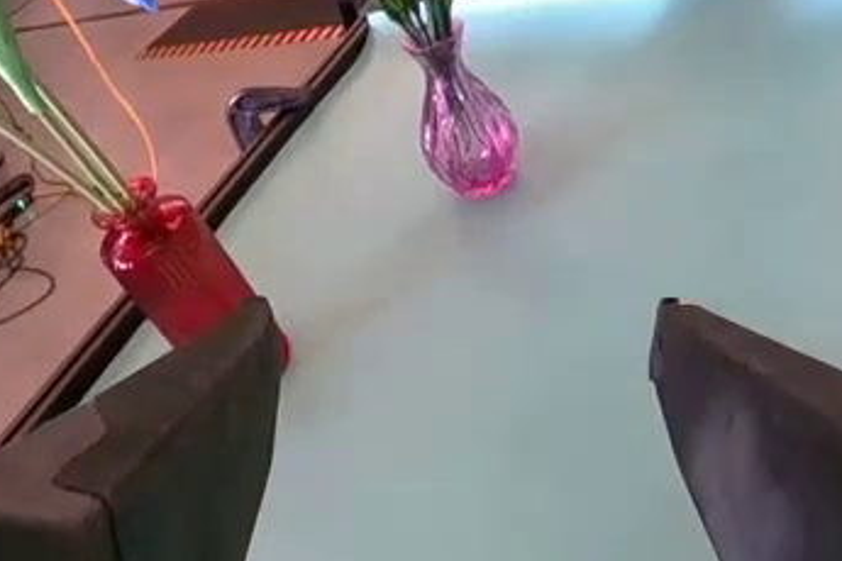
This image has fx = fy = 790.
1. Q: lateral offset of the red vase at x=174, y=267 from the end effector's fingertips.
(1) 122 millimetres to the left
(2) 122 millimetres to the right
1
2. Advance the TCP 410 millimetres along its approach direction: would it remain short of the red vase at x=174, y=267?
(1) Yes
(2) No
2
